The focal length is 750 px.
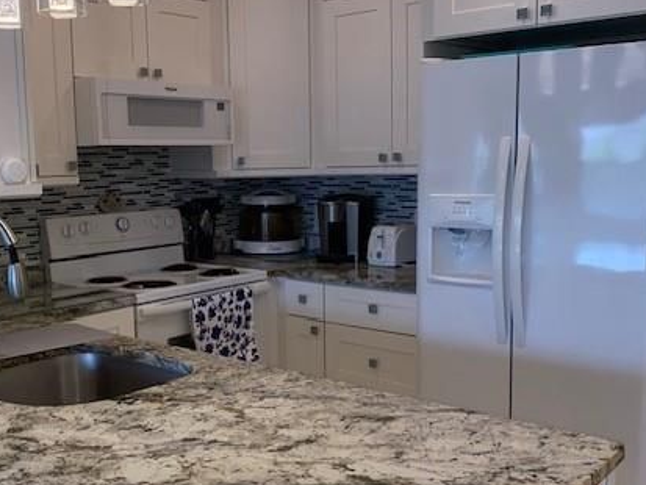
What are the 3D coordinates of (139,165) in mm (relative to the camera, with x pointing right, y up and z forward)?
(-899, 380, 3640)

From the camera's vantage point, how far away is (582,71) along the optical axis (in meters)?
2.30

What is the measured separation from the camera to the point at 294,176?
3.74 meters

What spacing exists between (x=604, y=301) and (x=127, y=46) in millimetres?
2121

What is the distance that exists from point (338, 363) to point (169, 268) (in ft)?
3.04

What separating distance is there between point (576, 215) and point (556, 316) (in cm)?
33

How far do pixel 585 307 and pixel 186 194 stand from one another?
2184 millimetres

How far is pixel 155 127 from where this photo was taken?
125 inches

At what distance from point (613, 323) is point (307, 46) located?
1963 mm

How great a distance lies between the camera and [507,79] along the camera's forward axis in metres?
2.43

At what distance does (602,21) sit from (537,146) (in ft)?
1.57

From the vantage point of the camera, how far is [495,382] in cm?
258

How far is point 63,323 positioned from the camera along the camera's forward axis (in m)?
2.32

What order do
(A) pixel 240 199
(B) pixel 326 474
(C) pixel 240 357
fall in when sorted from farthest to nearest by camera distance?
(A) pixel 240 199
(C) pixel 240 357
(B) pixel 326 474

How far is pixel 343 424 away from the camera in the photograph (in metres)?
1.37

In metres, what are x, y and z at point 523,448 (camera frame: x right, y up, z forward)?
(0.33, -0.35, 1.28)

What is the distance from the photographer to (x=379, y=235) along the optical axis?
138 inches

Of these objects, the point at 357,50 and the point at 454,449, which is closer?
the point at 454,449

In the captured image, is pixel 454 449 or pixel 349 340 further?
pixel 349 340

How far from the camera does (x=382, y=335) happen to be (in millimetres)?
3175

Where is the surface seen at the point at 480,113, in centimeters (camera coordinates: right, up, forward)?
(51, 42, 248)

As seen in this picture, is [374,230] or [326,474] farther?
[374,230]

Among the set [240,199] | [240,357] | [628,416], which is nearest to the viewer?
[628,416]
